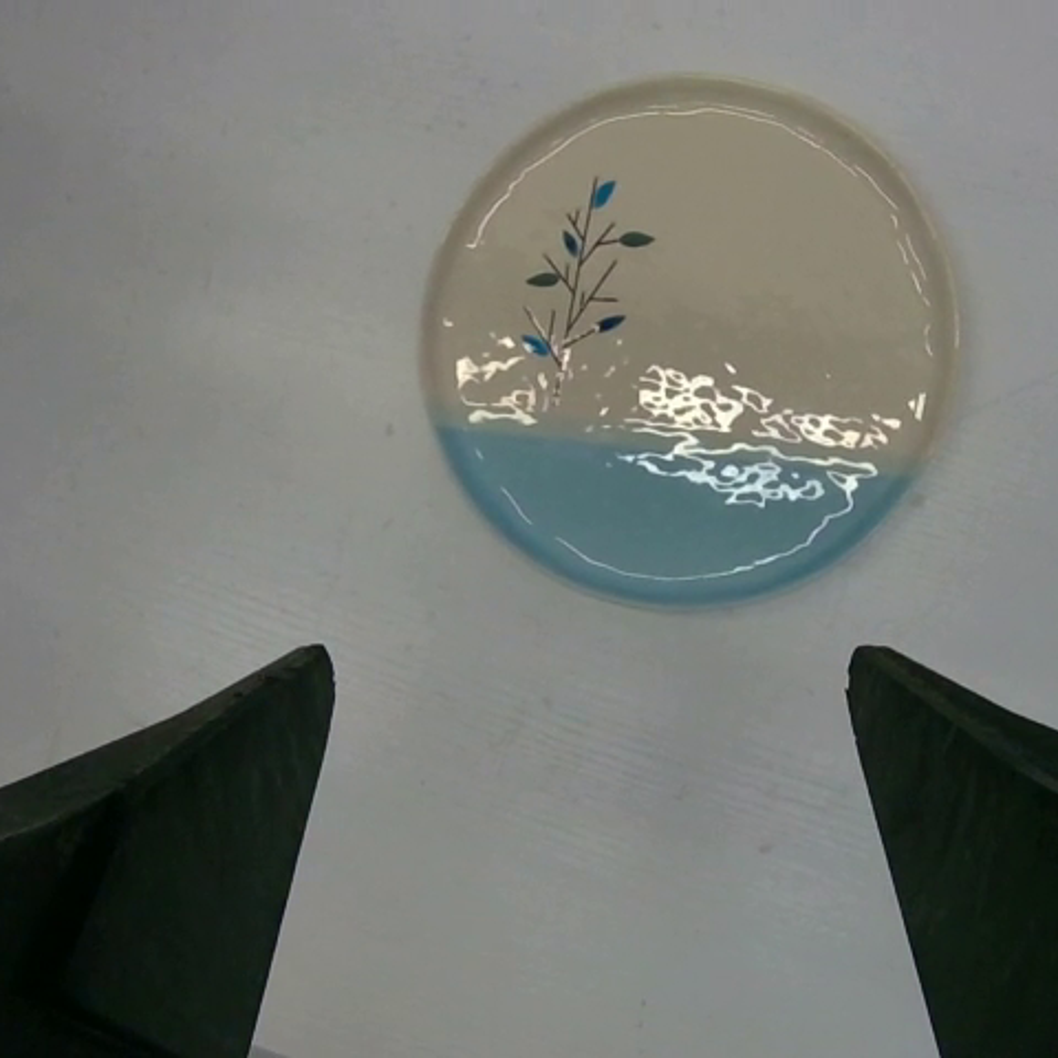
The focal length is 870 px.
Query: Across, is the plate located at (691, 329) bigger than 10 cm? Write 1 for yes and 0 for no.
Result: 1
